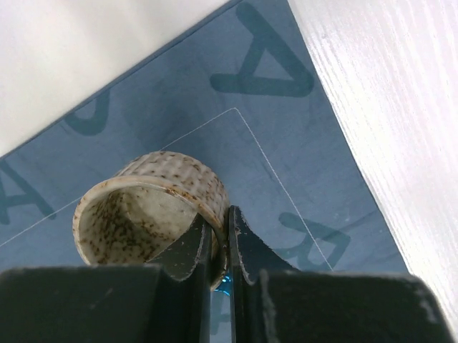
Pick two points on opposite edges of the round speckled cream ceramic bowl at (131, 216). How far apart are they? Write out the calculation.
True size ≈ 6.3 cm
Edges: (81, 198), (224, 226)
Size in pixels = sqrt((224 - 81)^2 + (226 - 198)^2) = 146 px
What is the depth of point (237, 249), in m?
0.090
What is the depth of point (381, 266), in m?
0.215
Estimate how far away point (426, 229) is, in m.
0.202
